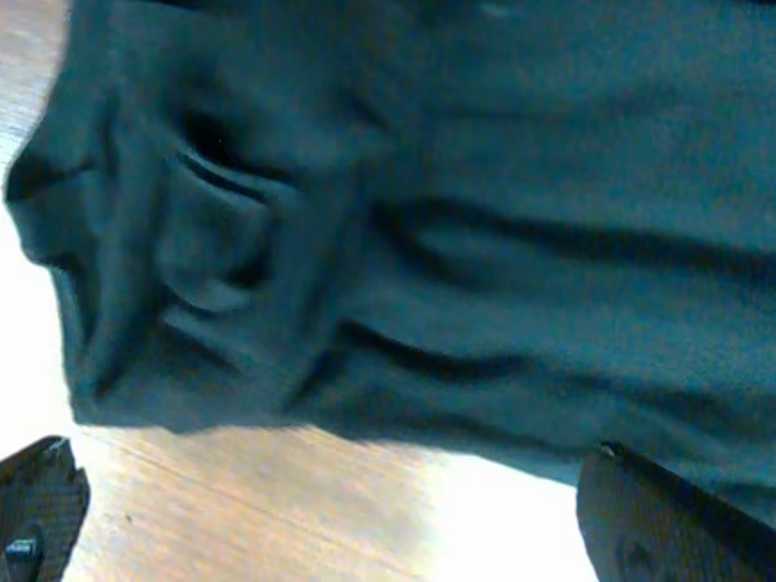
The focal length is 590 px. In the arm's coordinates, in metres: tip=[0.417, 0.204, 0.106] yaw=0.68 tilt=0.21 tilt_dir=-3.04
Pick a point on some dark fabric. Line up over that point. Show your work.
Dark fabric: at (457, 194)
Going straight down, the gripper lands at: (384, 282)
Offset right in the picture ≈ 0.020 m
Offset up in the picture ≈ 0.026 m
Picture right, in the arm's axes = (cos(yaw), sin(yaw)) = (cos(0.68), sin(0.68)) = (0.778, 0.629)
Picture up, in the arm's axes = (-sin(yaw), cos(yaw)) = (-0.629, 0.778)
Move = offset right × picture right + offset up × picture up = 0.020 × (0.778, 0.629) + 0.026 × (-0.629, 0.778) = (-0.001, 0.033) m
New position = tip + move = (0.417, 0.204) + (-0.001, 0.033) = (0.416, 0.237) m
Distance to move = √((-0.001)² + 0.033²) = 0.033 m
Lined up already (within 0.02 m)? 0.033 ≥ 0.02, so no
